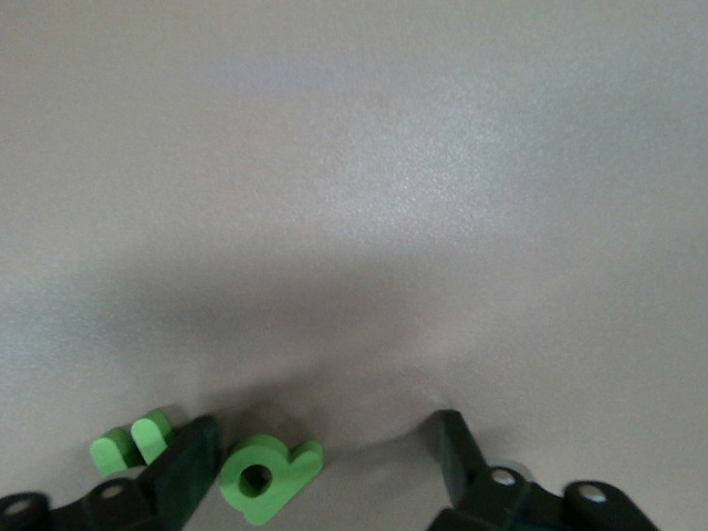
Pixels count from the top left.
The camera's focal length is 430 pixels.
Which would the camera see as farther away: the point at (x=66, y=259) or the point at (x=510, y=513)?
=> point at (x=66, y=259)
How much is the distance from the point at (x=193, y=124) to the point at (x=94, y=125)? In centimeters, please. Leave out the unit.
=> 3.2
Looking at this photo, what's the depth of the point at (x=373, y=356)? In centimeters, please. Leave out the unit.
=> 14.5
